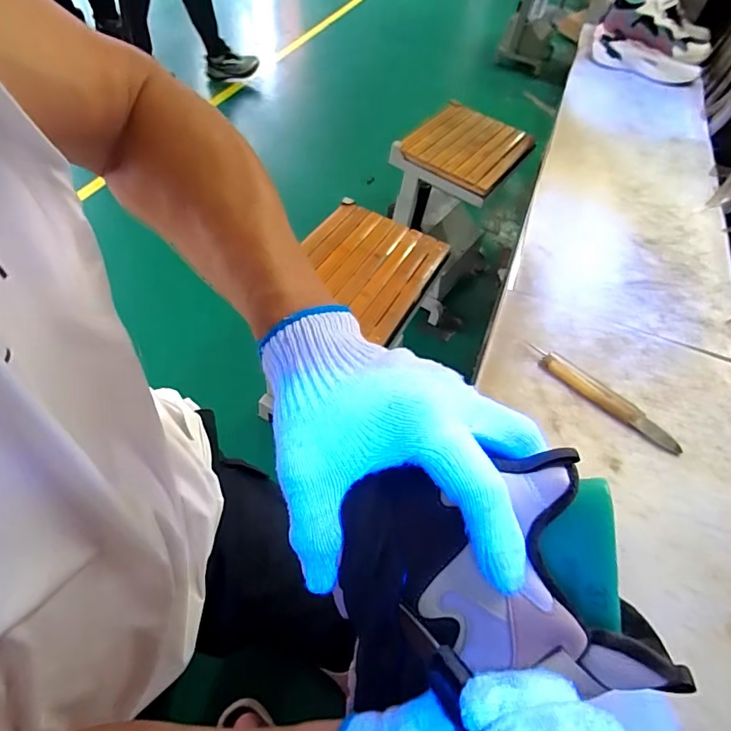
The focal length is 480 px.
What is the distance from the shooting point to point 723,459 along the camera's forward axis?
51.9cm

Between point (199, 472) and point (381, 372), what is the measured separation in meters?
0.312

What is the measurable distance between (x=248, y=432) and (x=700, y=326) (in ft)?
3.365

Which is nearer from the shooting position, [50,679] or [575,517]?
[575,517]

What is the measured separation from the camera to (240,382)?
1.319 m

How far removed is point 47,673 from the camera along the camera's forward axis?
0.308m

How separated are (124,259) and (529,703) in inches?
54.13

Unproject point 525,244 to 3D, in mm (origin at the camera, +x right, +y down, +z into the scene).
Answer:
(239, -182, 728)

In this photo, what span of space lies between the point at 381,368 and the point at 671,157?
98.7 cm

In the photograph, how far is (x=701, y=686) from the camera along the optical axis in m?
0.392

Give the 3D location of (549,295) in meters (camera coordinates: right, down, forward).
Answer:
(0.244, -0.093, 0.648)

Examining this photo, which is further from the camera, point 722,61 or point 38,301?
point 722,61

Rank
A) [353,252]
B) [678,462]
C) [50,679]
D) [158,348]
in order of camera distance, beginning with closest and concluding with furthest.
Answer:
[50,679], [678,462], [353,252], [158,348]

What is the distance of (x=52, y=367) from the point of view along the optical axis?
0.309 m

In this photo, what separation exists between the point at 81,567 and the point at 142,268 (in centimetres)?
115.3

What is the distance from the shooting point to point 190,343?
133.9cm

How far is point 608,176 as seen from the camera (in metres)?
0.865

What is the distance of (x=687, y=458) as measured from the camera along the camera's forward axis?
0.517m

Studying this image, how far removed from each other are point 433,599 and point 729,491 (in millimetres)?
420

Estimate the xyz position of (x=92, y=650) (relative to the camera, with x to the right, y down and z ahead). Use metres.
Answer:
(-0.187, 0.195, 0.328)

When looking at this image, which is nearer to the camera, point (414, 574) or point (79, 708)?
point (414, 574)

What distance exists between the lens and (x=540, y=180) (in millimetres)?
846

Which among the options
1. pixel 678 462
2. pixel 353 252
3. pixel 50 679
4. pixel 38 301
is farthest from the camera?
pixel 353 252
